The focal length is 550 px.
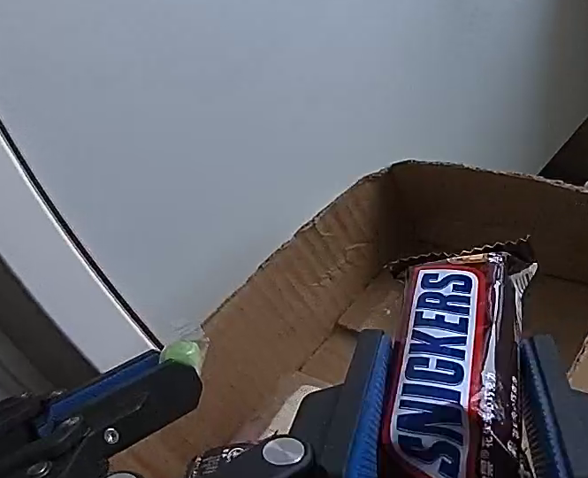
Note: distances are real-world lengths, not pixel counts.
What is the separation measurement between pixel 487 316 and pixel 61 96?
0.862 feet

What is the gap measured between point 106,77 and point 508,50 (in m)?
0.382

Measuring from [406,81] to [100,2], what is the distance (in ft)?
0.822

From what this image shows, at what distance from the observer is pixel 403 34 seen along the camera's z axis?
0.405m

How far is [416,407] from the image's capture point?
0.306 feet

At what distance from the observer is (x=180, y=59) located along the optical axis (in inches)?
12.45

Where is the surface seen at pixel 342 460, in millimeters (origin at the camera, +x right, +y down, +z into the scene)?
(6, 33, 77)

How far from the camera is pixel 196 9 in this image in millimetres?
312

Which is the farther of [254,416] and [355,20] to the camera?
[355,20]

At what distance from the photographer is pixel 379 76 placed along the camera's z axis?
15.93 inches

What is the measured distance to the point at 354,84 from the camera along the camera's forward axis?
0.394 metres

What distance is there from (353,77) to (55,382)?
36.2 cm

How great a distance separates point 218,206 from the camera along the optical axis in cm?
35.7

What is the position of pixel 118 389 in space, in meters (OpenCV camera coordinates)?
(-0.059, 0.048, 0.168)

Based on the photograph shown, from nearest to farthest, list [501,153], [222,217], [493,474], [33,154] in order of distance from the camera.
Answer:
[493,474] < [33,154] < [222,217] < [501,153]

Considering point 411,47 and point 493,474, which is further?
point 411,47

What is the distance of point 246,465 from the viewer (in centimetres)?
7.8

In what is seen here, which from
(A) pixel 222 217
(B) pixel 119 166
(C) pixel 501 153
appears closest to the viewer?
(B) pixel 119 166

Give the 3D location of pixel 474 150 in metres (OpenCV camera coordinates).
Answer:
(0.168, -0.084, 0.489)

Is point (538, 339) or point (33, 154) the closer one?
point (538, 339)

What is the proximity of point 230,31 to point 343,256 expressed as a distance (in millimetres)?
157

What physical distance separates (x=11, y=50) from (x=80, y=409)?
19.8 cm

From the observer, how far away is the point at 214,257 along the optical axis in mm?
364
